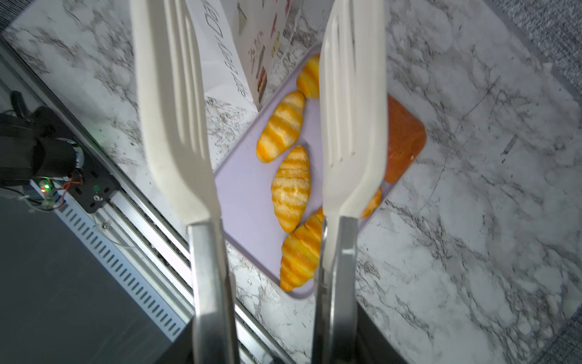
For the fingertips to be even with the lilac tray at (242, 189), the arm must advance 26.4 cm.
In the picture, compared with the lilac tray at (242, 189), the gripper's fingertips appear lower.
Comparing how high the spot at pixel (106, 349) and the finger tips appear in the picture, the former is lower.
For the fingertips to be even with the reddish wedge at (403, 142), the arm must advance 26.0 cm.
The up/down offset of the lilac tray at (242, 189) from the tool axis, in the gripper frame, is 10.4 cm down.
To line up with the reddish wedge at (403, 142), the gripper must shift right.
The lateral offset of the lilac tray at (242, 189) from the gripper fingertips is 6.9 cm to the left.
